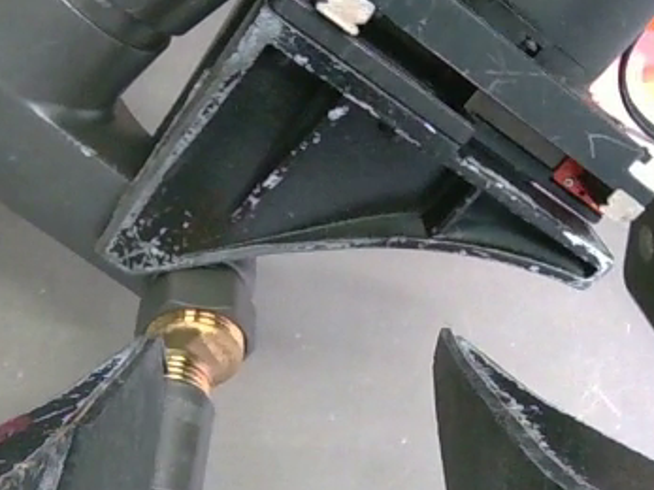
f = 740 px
Roughly how far is the point at [323, 411] from the point at [332, 487] in the actual scene? [millimeters] Estimated: 32 mm.
The point at [285, 210] closer than the point at [323, 411]? Yes.
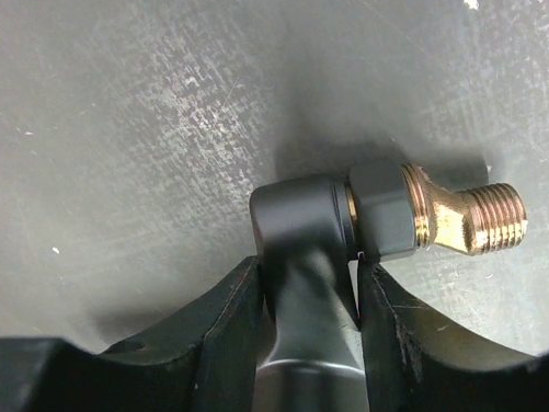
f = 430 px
Roughly how far is the point at [77, 254] from the point at [326, 255] in the actual scene? [millimeters] Estimated: 107 mm.
The point at [261, 215] closer than the point at [477, 346]? No.
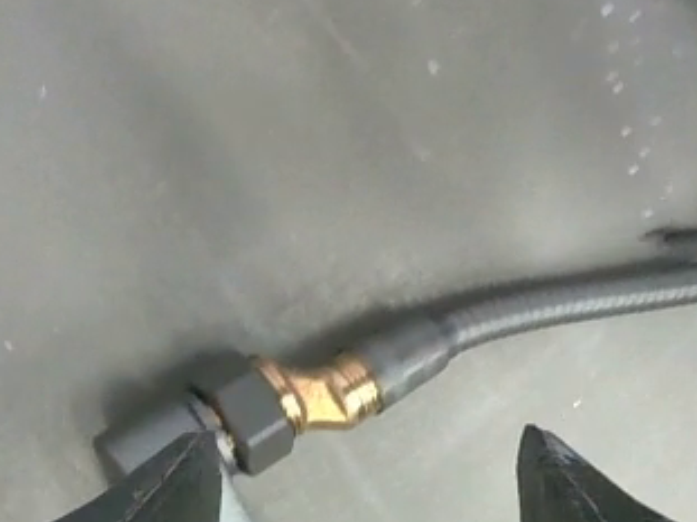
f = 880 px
Roughly how far is the point at [610, 36] from the point at [108, 406] in the actual scene? [millimeters] Estimated: 190 mm.
The point at [110, 281] closer than the point at [610, 36]? Yes.
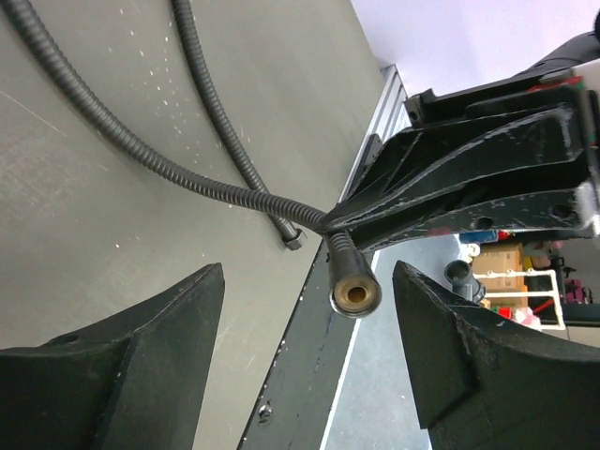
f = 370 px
Roughly how far is the point at [129, 203] from the point at [7, 118] in the actual scene? [millimeters] Estimated: 84 mm.
The point at [133, 72] closer than the point at [7, 118]? No.
